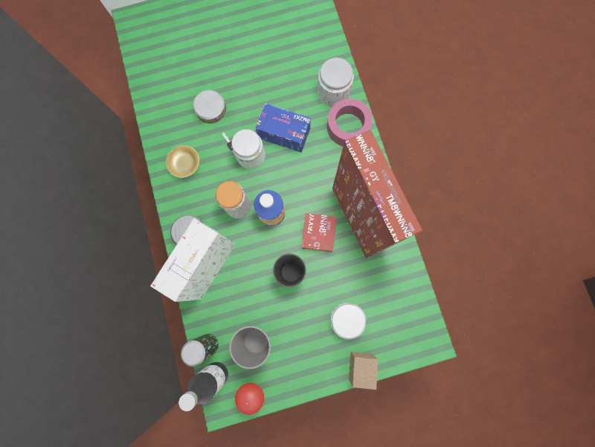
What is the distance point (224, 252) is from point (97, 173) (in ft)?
2.267

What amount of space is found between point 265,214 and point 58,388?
0.590m

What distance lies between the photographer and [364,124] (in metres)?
0.981

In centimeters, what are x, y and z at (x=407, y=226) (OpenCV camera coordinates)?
(18.9, 0.4, 65.2)

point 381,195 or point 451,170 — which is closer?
point 381,195

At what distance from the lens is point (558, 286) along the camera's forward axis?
1536 millimetres

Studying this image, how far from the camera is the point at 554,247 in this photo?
1563mm

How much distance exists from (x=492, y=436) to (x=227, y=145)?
4.731 feet

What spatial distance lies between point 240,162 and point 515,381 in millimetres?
1350

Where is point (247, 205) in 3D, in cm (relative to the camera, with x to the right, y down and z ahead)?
(-12.4, -4.5, 93.9)

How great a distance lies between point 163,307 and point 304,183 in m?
0.906

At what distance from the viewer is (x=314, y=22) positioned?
3.566ft

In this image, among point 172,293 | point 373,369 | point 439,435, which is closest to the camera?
point 172,293

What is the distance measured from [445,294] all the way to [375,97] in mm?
895

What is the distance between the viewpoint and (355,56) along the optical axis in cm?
172.9

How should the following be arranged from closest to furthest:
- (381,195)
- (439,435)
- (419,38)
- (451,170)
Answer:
1. (381,195)
2. (439,435)
3. (451,170)
4. (419,38)

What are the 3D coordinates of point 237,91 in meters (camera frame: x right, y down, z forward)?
(-0.166, -0.367, 1.056)

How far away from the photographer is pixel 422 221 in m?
1.593

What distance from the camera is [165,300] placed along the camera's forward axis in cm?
156.0

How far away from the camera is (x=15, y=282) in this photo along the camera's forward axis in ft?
2.606

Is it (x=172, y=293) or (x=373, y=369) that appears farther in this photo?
(x=373, y=369)

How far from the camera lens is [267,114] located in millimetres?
971

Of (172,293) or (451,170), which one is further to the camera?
(451,170)
